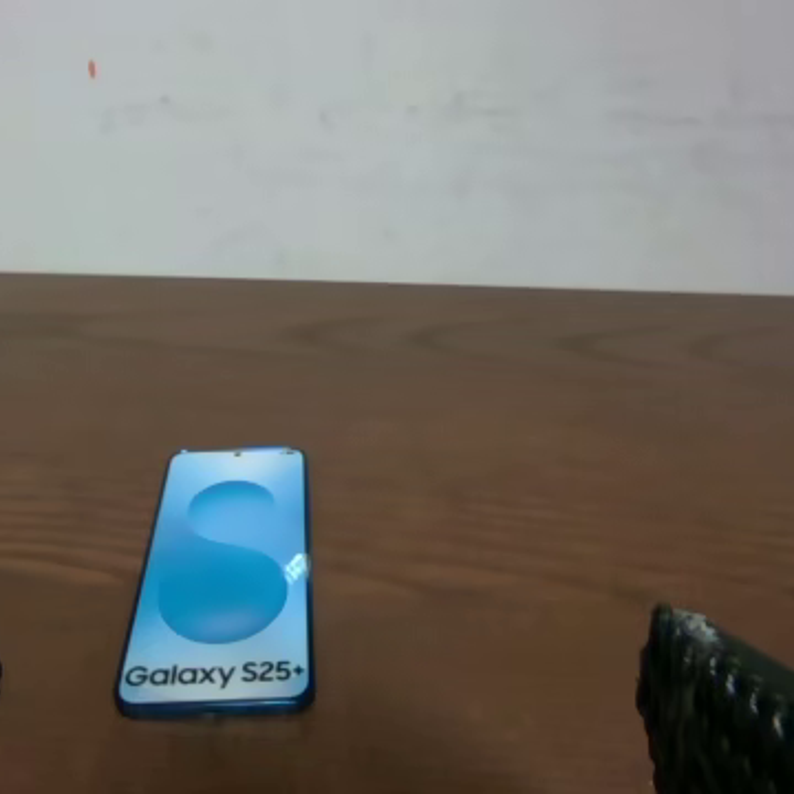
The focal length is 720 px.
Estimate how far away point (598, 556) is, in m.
0.339
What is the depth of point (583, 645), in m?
0.296
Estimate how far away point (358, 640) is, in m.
0.297
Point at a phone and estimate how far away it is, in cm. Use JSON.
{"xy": [217, 651], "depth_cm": 28.1}
